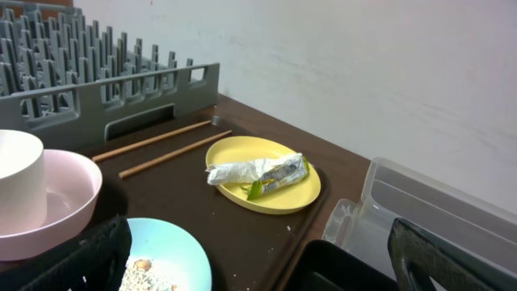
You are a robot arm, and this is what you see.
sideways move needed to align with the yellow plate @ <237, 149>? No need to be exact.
3cm left.
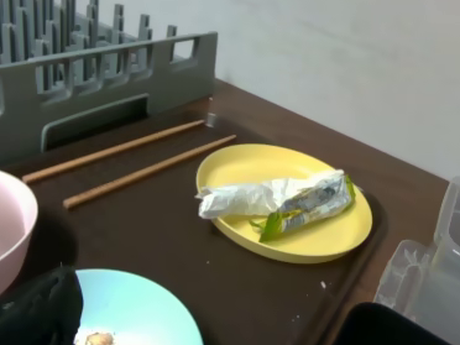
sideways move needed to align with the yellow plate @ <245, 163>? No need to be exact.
3cm left.
